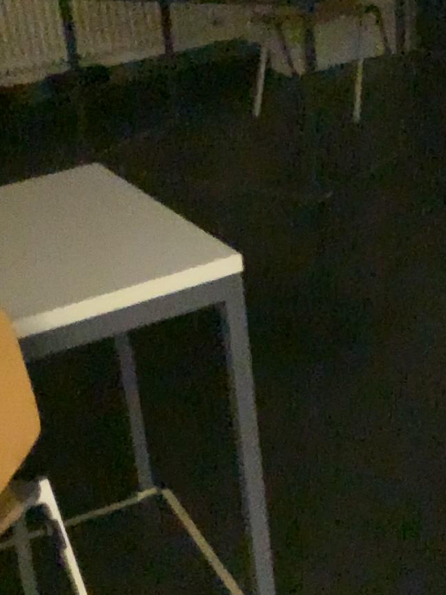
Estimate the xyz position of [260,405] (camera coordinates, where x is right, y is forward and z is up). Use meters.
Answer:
(0.09, 2.62, -0.26)

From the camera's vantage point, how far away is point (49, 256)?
5.43ft

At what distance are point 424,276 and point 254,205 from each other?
973mm

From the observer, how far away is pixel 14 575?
2.15 m

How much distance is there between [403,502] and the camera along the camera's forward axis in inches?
87.2

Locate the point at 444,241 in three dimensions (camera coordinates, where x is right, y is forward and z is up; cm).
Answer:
(68, 337, 17)

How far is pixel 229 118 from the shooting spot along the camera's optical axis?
4.91 meters

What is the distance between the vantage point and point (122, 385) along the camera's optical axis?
2434 mm

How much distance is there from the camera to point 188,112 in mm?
4911

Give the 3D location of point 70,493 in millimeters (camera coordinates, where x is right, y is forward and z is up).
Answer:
(-330, 2356, -423)

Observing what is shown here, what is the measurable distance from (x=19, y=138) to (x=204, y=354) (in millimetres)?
2262

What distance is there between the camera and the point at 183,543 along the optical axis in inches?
86.0

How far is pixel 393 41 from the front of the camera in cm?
476

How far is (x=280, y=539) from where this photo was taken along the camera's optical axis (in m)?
2.16
